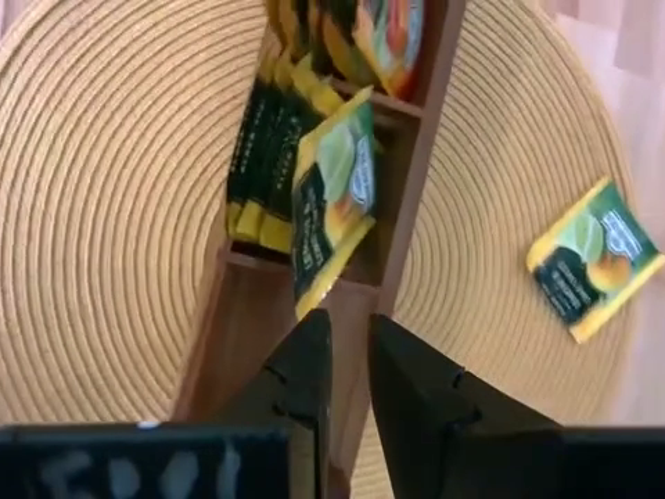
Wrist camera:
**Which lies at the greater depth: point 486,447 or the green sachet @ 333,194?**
green sachet @ 333,194

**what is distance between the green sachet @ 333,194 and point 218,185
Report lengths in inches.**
3

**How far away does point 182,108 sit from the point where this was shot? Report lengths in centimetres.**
21

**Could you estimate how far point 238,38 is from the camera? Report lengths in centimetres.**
22

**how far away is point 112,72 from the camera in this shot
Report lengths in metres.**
0.20

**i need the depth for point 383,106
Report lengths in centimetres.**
19

